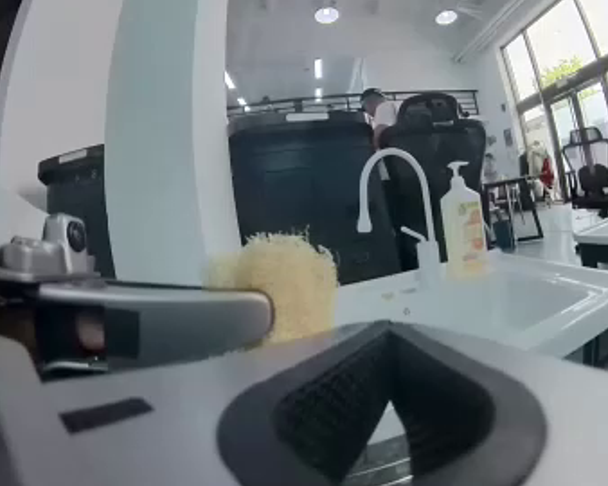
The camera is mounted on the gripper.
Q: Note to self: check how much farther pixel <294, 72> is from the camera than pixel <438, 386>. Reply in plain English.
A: 4.99 m, approximately.
